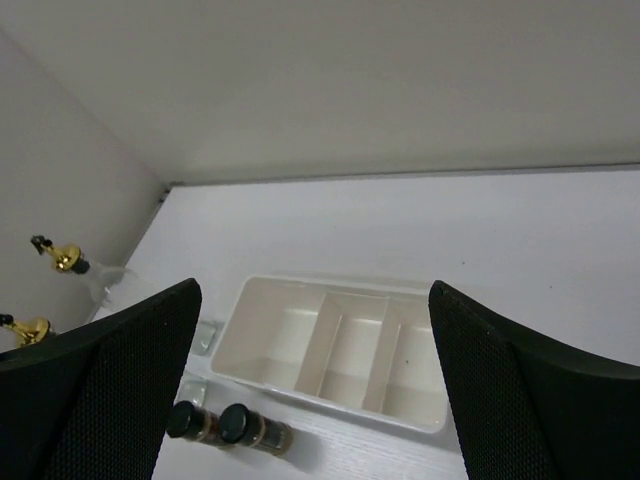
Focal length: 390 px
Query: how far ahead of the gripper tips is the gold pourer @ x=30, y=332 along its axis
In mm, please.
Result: 93 mm.
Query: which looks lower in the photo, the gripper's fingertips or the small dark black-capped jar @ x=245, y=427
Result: The small dark black-capped jar @ x=245, y=427.
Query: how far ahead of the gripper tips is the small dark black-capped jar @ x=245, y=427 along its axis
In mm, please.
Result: 30 mm.
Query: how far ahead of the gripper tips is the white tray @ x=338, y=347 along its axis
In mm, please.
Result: 147 mm.
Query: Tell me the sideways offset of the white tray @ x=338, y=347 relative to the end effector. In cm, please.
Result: Right 1.8 cm.
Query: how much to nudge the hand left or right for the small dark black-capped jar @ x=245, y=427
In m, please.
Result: Left 0.083 m.
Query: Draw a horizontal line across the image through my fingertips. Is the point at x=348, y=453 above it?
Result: No.
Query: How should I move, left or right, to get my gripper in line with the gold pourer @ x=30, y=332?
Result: Left.
